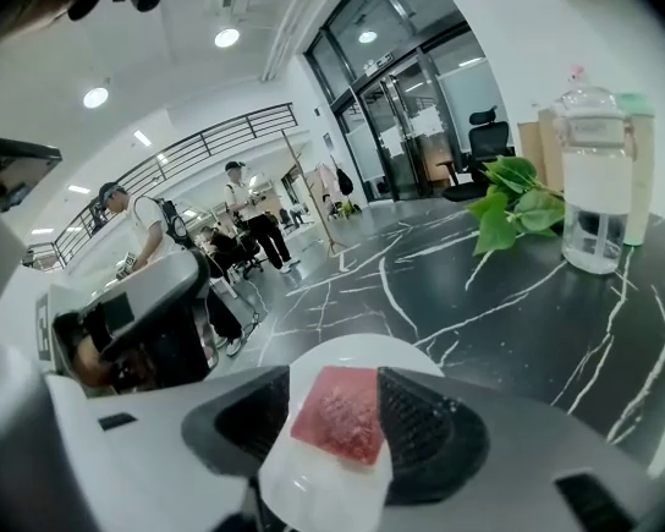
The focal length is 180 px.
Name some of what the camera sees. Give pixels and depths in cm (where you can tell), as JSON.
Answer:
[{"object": "plate", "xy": [328, 492]}, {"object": "meat", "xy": [340, 412], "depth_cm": 9.5}]

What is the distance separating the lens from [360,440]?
0.079 meters

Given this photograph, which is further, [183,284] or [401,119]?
[401,119]

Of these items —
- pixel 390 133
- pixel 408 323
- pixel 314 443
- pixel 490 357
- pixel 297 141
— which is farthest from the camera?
pixel 297 141

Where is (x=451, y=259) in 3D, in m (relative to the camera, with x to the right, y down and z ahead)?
(0.170, -0.010, 0.239)

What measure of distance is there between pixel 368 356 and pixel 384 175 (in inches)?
174.89

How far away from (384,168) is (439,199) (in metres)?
1.407

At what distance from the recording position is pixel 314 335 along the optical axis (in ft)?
0.715

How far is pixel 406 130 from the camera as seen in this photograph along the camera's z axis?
2912 millimetres

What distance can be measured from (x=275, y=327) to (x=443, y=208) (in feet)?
1.571

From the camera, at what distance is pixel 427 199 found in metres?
3.308

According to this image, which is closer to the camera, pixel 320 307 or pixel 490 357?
pixel 490 357

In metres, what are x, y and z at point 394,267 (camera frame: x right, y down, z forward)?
(0.098, 0.001, 0.286)

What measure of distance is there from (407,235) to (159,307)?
400mm

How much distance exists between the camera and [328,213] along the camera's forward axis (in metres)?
4.655

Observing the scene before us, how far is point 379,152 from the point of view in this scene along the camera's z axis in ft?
11.816

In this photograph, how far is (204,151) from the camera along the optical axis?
3473 mm

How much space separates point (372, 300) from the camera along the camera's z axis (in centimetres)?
23.5
